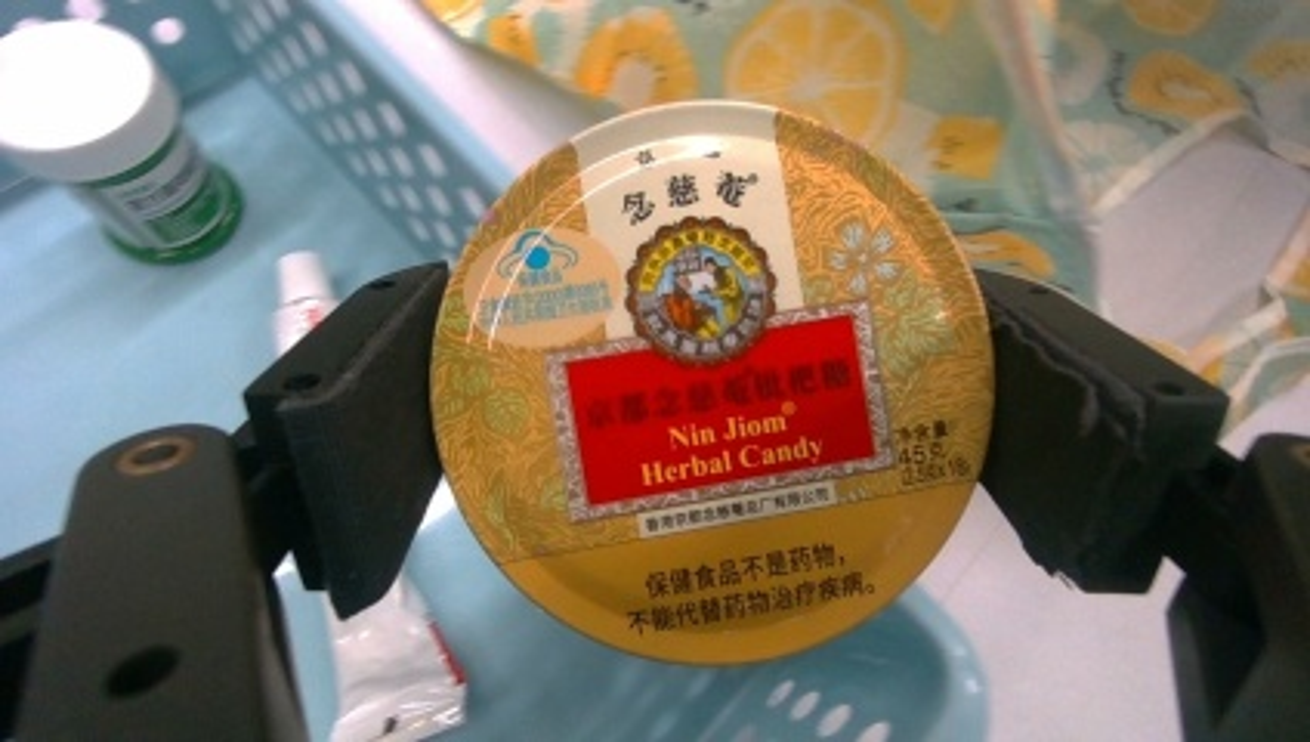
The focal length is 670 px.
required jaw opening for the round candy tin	2.6 inches
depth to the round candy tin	3.0 inches
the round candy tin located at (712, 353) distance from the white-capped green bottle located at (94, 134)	6.8 inches
